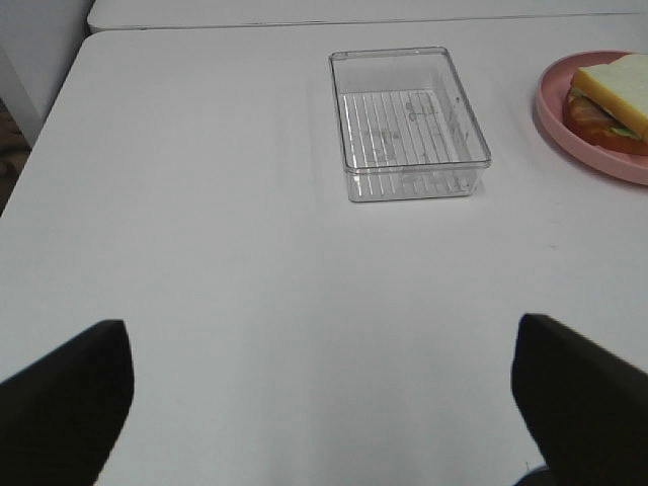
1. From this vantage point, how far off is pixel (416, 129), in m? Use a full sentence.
Pixel (416, 129) appears at a camera distance of 0.552 meters.
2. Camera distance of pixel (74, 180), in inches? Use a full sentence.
Measured from the camera, pixel (74, 180) is 19.7 inches away.
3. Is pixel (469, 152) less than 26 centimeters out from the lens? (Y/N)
N
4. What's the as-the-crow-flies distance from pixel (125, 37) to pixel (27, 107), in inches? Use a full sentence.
Pixel (125, 37) and pixel (27, 107) sit about 7.0 inches from each other.
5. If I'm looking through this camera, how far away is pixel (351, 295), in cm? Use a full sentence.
Pixel (351, 295) lies at roughly 41.4 centimeters from the camera.
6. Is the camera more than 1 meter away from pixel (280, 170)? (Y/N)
N
